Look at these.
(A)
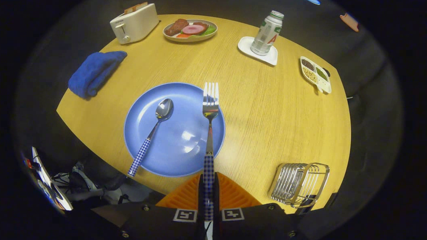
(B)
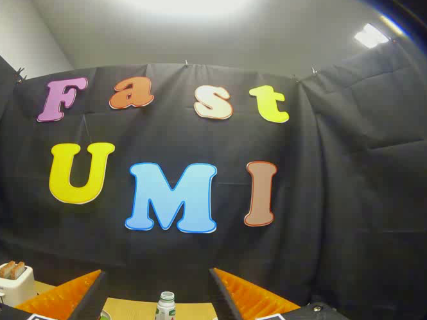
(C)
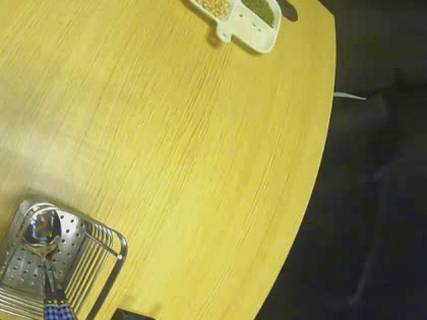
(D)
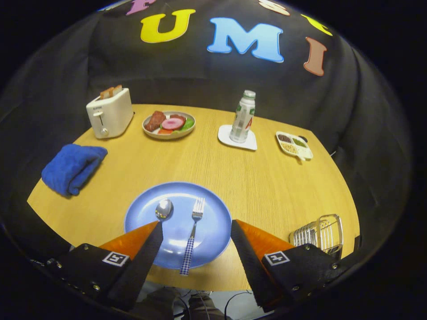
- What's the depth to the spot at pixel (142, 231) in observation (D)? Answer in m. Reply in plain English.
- Estimated at 0.106 m.
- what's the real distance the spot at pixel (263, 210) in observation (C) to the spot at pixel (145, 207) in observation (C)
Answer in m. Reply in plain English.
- approx 0.163 m
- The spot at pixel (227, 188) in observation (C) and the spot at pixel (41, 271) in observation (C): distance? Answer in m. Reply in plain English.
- approx 0.231 m
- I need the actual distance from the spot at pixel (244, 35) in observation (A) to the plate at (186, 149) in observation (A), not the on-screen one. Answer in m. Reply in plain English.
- Around 0.503 m, point to point.
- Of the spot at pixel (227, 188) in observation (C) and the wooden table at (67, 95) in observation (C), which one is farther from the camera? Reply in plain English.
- I'd go with the spot at pixel (227, 188) in observation (C).
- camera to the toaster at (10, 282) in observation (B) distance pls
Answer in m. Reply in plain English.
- I'd say 0.255 m.
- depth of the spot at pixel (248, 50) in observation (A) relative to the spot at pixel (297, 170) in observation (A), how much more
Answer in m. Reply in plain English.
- I'd say 0.161 m.
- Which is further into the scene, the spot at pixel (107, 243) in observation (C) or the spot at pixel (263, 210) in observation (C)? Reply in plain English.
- The more distant is the spot at pixel (263, 210) in observation (C).
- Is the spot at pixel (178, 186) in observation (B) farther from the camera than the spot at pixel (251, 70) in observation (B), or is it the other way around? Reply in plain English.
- The more distant is the spot at pixel (251, 70) in observation (B).
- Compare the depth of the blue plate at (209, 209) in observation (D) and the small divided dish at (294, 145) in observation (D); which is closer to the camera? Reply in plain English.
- I'd say the blue plate.
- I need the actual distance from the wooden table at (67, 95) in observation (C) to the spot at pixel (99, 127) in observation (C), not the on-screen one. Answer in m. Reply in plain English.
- That's roughly 0.049 m.
